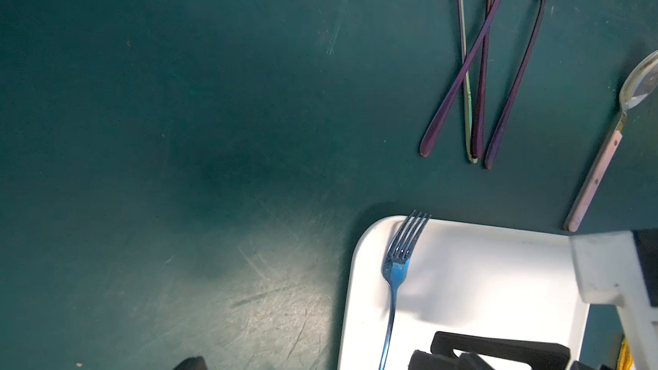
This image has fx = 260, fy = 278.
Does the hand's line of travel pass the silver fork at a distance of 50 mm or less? No.
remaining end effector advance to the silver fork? About 100 mm.
